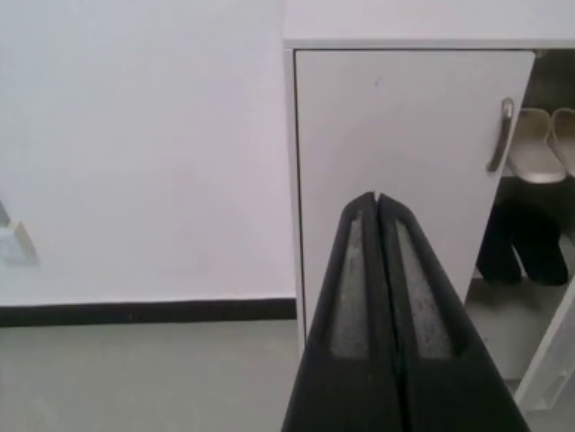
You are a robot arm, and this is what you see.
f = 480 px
- Which has more distance from the camera: the surface at (495,312) or the surface at (560,93)?
= surface at (495,312)
- Which has more distance from the camera: the surface at (330,117) or the surface at (167,181)?
= surface at (167,181)
- Which has more distance from the camera: the surface at (559,233) or the surface at (3,315)?
= surface at (3,315)
